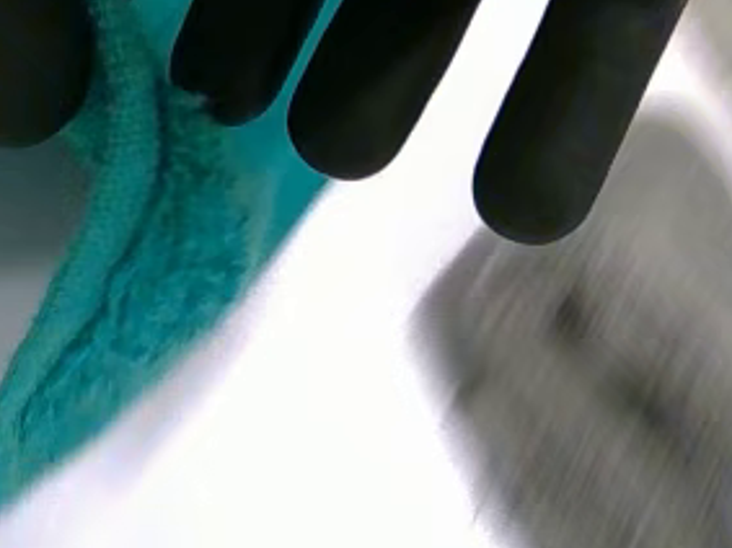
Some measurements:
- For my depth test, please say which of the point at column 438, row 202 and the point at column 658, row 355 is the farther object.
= point at column 438, row 202
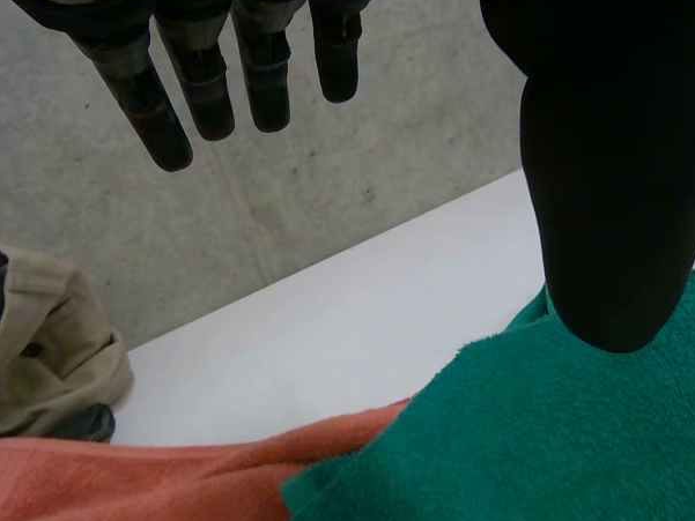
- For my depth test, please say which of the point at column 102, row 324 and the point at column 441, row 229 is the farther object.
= point at column 441, row 229
